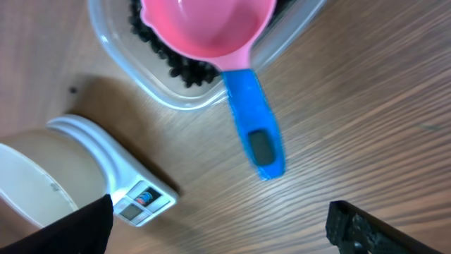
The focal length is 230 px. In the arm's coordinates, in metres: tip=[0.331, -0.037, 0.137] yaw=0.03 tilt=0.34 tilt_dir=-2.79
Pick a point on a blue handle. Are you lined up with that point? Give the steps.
Blue handle: pixel (256, 123)
Going straight down, the gripper lands at: (252, 140)
Offset right in the picture ~ 0.000 m
Offset up in the picture ~ 0.010 m
Picture right, in the arm's axes = (cos(yaw), sin(yaw)) = (cos(0.03), sin(0.03)) = (1.000, 0.030)
Picture up, in the arm's axes = (-sin(yaw), cos(yaw)) = (-0.030, 1.000)
Move = offset right * picture right + offset up * picture up = 0.000 * (1.000, 0.030) + 0.010 * (-0.030, 1.000) = (0.000, 0.010) m
Target = tip + move = (0.331, -0.037) + (0.000, 0.010) = (0.331, -0.027) m
Length of the move = sqrt(0.000**2 + 0.010**2) = 0.010 m
Lined up (within 0.02 m)? 0.010 < 0.02, so yes
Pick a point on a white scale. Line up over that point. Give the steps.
White scale: pixel (143, 197)
Going straight down, the gripper lands at: (252, 140)
Offset right in the picture ~ -0.178 m
Offset up in the picture ~ -0.199 m
Picture right, in the arm's axes = (cos(yaw), sin(yaw)) = (cos(0.03), sin(0.03)) = (1.000, 0.030)
Picture up, in the arm's axes = (-sin(yaw), cos(yaw)) = (-0.030, 1.000)
Move = offset right * picture right + offset up * picture up = -0.178 * (1.000, 0.030) + (-0.199) * (-0.030, 1.000) = (-0.172, -0.204) m
Target = tip + move = (0.331, -0.037) + (-0.172, -0.204) = (0.159, -0.241) m
Length of the move = sqrt((-0.172)**2 + (-0.204)**2) = 0.267 m
Lined up already (within 0.02 m)? 0.267 >= 0.02, so no
